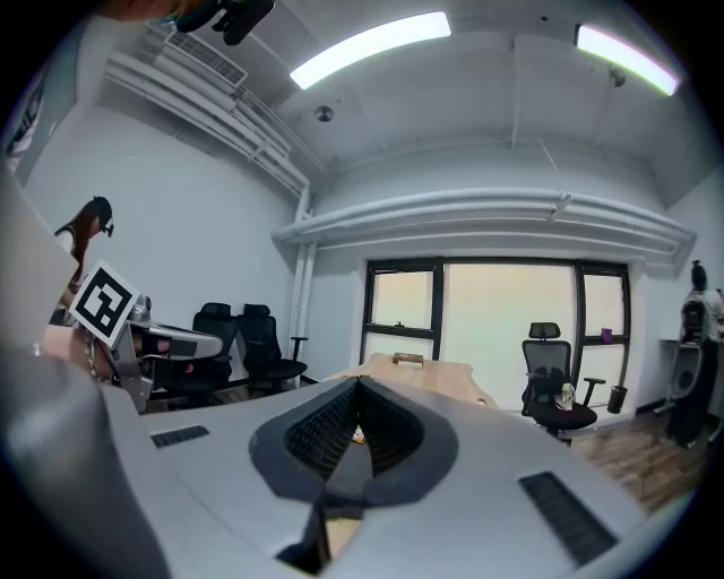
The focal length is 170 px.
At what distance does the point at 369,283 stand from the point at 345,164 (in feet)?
5.647

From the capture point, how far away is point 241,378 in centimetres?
160.5

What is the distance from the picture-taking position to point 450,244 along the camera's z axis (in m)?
1.516

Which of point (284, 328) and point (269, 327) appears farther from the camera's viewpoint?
point (284, 328)

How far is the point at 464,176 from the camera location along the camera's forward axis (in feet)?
4.483

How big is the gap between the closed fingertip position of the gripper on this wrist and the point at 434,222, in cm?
171.2

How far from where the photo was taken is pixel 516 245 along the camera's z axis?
48.15 inches

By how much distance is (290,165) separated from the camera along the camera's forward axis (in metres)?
1.607

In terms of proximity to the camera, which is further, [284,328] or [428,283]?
[284,328]

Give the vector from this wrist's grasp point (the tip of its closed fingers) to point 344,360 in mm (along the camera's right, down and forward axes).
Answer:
(-189, 710, 1792)

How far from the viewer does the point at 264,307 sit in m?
1.863

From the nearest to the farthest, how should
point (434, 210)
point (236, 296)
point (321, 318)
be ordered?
1. point (434, 210)
2. point (236, 296)
3. point (321, 318)

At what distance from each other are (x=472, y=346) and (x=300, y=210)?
244.1 centimetres

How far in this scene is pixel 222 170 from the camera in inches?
51.54

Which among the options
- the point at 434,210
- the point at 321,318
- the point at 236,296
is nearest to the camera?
the point at 434,210

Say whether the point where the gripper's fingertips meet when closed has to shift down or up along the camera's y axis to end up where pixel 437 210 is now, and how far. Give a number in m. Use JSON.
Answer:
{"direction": "up", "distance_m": 0.736}

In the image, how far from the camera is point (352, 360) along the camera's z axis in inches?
75.52

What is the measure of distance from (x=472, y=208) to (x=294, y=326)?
86.67 inches

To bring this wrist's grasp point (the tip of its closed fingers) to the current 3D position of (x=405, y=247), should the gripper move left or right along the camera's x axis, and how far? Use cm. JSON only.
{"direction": "right", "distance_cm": 47.3}

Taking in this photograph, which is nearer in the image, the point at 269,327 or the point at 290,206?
the point at 269,327

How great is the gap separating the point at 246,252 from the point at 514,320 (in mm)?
2977

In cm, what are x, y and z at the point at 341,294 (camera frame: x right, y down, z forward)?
(-24.4, 0.3, 202.8)

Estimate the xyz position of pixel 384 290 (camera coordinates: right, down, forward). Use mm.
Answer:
(281, -54, 2099)

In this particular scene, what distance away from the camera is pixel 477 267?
5.305 ft

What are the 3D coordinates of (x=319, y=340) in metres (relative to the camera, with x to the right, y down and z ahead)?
(-0.524, 0.584, 2.065)

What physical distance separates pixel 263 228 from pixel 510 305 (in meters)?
2.935

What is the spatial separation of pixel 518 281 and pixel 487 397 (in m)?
1.468
